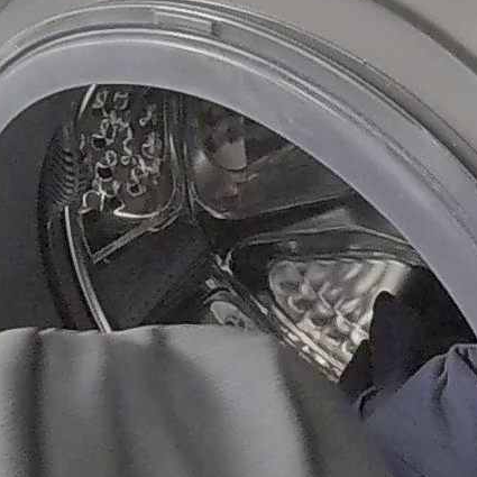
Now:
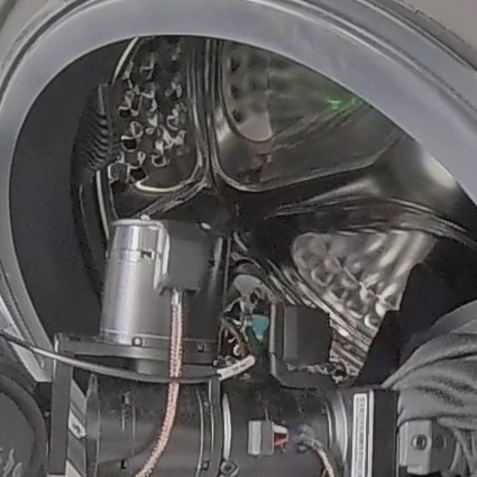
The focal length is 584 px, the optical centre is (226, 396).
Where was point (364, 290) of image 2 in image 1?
[340, 317]
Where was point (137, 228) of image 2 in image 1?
moved
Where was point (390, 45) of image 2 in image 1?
[336, 100]
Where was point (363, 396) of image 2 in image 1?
moved
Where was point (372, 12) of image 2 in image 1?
[318, 66]
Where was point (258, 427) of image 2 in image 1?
moved
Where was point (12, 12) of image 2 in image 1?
out of view
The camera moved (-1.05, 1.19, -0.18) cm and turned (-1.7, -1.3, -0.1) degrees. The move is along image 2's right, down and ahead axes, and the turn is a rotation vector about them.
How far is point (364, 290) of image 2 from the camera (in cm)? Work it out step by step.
Same point in image 1: (340, 317)
Lens distortion: small
Without the rotation = (340, 317) rotated by (1.7, 1.3, 0.1) degrees = (355, 299)
Parallax in x = 355 - 364 = -9 px, too small to triangulate
Depth by eye ≈ 54.0 cm
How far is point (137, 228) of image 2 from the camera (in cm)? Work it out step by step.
Same point in image 1: it moved, so can't triangulate
Depth by eye ≈ 23.5 cm
